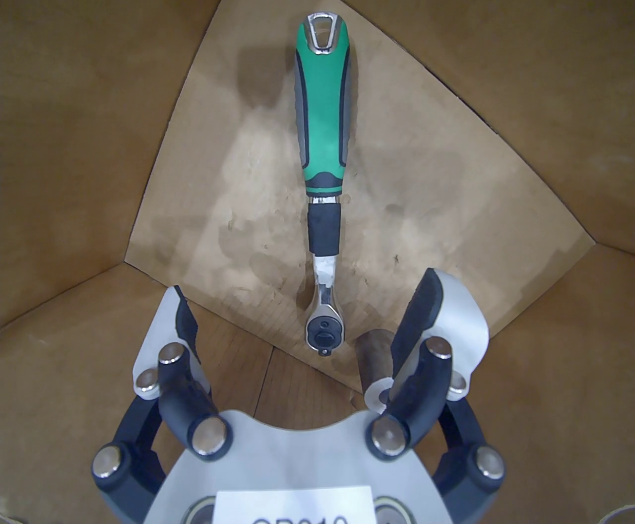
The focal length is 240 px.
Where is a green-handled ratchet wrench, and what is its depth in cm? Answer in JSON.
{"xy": [323, 48], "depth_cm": 10.7}
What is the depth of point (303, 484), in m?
0.052
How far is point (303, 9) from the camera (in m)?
0.124
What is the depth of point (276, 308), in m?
0.202
